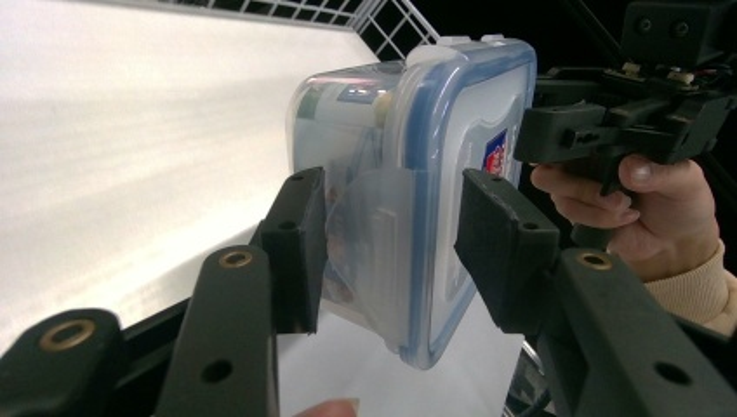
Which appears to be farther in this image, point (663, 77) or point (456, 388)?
point (456, 388)

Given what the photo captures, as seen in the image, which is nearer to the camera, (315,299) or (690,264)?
(315,299)

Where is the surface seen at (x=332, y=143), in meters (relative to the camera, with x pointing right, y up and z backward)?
(-0.012, 0.021, -0.123)

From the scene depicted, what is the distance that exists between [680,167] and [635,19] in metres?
0.089

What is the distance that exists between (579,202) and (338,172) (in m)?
0.184

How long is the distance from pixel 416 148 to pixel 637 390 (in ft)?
0.221

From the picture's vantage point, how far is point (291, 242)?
80mm

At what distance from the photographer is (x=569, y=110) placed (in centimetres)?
16.2

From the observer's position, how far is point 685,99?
0.182 m

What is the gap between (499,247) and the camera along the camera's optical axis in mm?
82

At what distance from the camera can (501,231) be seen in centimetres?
8.2

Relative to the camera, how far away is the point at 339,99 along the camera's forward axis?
11.9 centimetres

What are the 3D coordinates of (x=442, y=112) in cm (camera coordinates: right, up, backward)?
(2.0, 2.6, -10.1)

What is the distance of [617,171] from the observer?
0.201 metres

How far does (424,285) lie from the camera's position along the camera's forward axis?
112mm

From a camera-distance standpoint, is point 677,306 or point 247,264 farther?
point 677,306

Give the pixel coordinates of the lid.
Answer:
(470,157)

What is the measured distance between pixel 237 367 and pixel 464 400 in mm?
487
